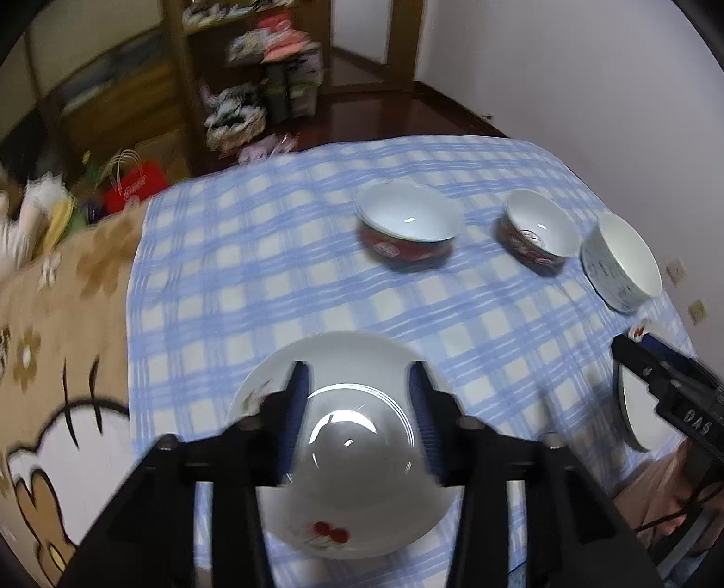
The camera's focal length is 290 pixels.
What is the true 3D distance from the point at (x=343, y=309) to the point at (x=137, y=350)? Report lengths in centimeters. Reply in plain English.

A string stretched from the point at (x=343, y=309) to the point at (x=137, y=350) would measure 23 centimetres.

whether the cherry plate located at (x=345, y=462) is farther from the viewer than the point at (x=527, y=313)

no

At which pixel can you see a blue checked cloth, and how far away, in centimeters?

(x=281, y=282), 29 centimetres

